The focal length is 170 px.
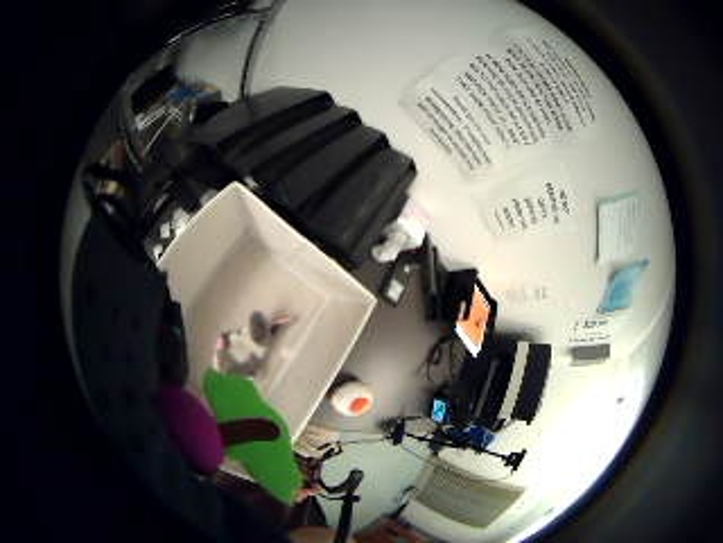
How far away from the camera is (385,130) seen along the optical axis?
0.41 meters

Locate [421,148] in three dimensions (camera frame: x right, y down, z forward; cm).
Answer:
(14.8, -30.8, 39.6)

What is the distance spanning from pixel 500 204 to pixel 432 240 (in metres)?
0.27

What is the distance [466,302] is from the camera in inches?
20.22

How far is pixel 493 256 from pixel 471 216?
163mm

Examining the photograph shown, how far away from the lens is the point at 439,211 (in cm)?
50.1

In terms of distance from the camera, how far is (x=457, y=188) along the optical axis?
1.368 ft

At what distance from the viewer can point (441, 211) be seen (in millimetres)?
497

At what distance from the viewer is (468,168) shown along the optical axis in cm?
36.0

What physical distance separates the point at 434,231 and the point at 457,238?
0.08m

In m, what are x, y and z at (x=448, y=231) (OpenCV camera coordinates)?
(0.271, -0.099, 0.530)

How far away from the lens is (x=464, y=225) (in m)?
0.48

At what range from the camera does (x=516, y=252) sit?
1.358 feet

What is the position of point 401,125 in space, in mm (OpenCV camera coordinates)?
(92, -368, 377)

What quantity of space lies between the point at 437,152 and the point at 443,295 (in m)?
0.47

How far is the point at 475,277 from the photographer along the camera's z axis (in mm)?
540

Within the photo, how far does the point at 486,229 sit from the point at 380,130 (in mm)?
429

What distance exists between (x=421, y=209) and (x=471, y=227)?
0.17 m
